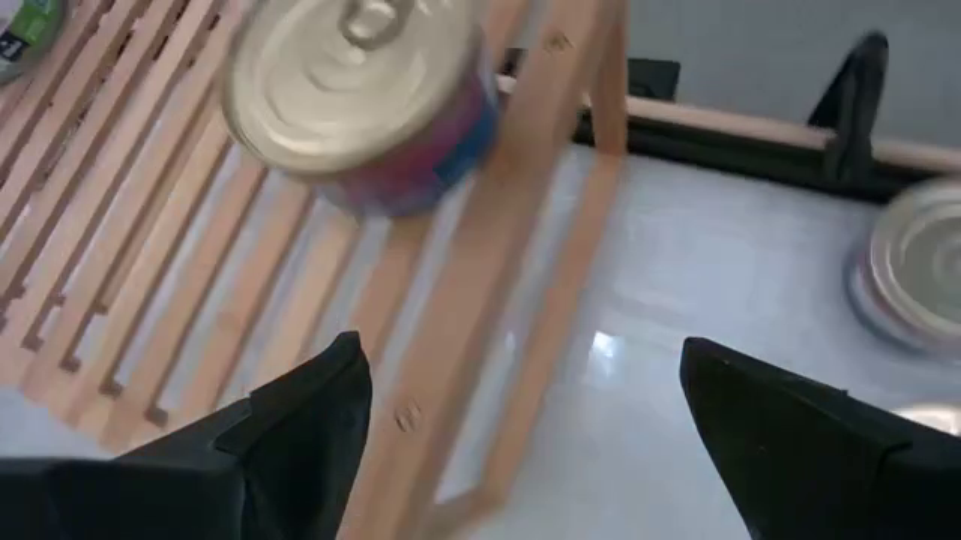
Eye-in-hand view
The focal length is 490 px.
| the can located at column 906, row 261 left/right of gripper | Right. |
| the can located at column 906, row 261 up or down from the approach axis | Down. |
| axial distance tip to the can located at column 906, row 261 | 13.7cm. |
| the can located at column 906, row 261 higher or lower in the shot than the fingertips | Higher. |
